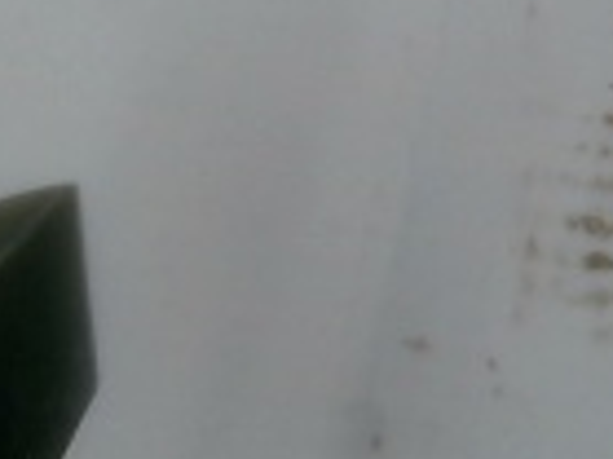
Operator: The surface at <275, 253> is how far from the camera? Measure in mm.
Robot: 304 millimeters.
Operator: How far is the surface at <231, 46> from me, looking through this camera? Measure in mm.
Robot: 319 millimeters.
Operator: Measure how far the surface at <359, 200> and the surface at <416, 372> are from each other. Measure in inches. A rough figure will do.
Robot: 2 inches.
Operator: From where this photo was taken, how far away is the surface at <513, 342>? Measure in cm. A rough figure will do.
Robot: 29 centimeters.
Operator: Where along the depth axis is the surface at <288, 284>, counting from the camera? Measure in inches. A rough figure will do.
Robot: 12 inches.
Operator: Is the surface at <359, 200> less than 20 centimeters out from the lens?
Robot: No.
